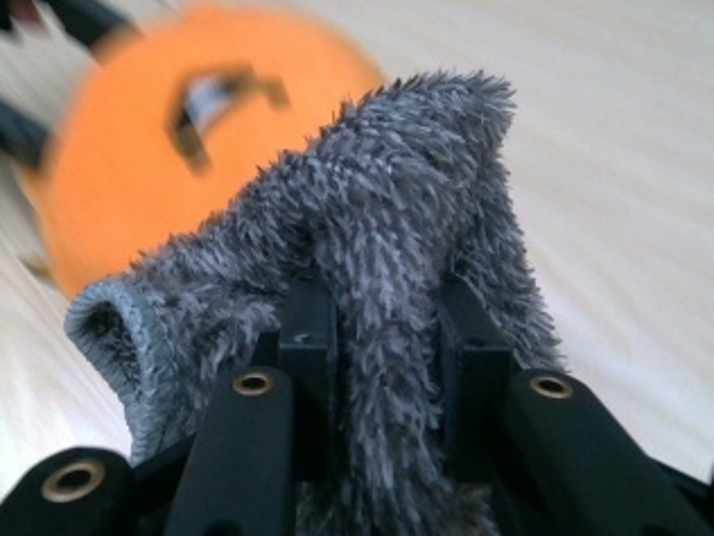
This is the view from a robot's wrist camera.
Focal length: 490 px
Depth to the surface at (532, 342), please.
Roughly 10.2 cm from the viewpoint.

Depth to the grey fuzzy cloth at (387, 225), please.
Roughly 8.5 cm from the viewpoint.

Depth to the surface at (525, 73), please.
Roughly 28.8 cm from the viewpoint.

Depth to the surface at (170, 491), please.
Roughly 6.5 cm from the viewpoint.

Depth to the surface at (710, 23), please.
Roughly 30.9 cm from the viewpoint.

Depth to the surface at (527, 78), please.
Roughly 28.5 cm from the viewpoint.

